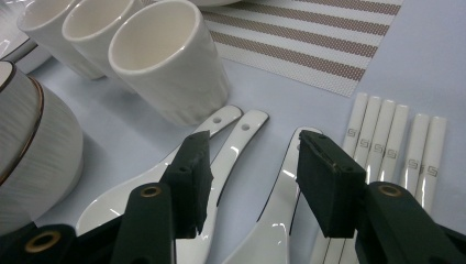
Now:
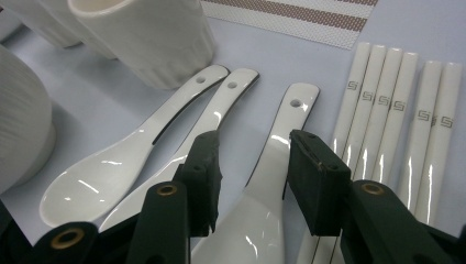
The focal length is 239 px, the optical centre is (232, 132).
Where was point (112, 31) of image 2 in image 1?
[146, 85]
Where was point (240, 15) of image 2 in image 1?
[252, 59]
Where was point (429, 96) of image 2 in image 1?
[417, 146]
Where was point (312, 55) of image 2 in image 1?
[316, 101]
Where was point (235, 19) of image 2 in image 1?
[248, 62]
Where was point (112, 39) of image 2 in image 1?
[145, 90]
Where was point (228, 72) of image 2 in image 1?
[241, 112]
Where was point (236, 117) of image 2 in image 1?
[249, 155]
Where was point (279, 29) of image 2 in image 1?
[287, 74]
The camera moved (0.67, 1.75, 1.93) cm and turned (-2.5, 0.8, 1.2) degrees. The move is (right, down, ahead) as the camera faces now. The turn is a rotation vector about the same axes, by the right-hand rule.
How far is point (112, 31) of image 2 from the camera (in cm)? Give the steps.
Match in image 1: (146, 85)
Lens distortion: small
Without the rotation = (146, 85) rotated by (2.5, -0.8, -1.2) degrees = (140, 76)
Parallax in y = 76 - 31 = 45 px
Pixels from centre = 76 - 132 = -56 px
Depth = (focal length * move down - pixels from centre * move ahead) / parallax = (239 * 1.75 - (-56) * 1.93) / 45 = (418.25 - (-108.08)) / 45 = 526.33 / 45 = 11.7 cm
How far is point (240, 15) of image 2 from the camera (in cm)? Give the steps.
Match in image 1: (252, 59)
Lens distortion: small
Without the rotation = (252, 59) rotated by (2.5, -0.8, -1.2) degrees = (247, 47)
Parallax in y = 47 - 15 = 32 px
Pixels from centre = 47 - 132 = -85 px
Depth = (focal length * move down - pixels from centre * move ahead) / parallax = (239 * 1.75 - (-85) * 1.93) / 32 = (418.25 - (-164.05)) / 32 = 582.3 / 32 = 18.2 cm
